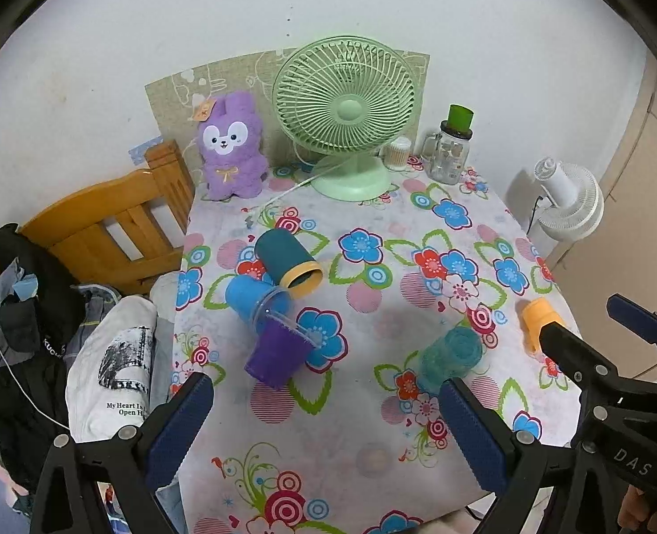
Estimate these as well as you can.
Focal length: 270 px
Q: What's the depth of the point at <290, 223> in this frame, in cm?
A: The range from the camera to the point at <290, 223> is 49.7 cm.
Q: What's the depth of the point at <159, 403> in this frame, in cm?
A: The range from the camera to the point at <159, 403> is 41.4 cm.
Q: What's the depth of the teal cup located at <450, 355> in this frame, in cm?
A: The range from the camera to the teal cup located at <450, 355> is 26.8 cm.
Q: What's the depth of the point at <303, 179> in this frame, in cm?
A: The range from the camera to the point at <303, 179> is 58.6 cm.
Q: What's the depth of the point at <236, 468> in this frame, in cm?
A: The range from the camera to the point at <236, 468> is 25.6 cm.
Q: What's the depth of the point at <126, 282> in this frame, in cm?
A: The range from the camera to the point at <126, 282> is 72.7 cm.
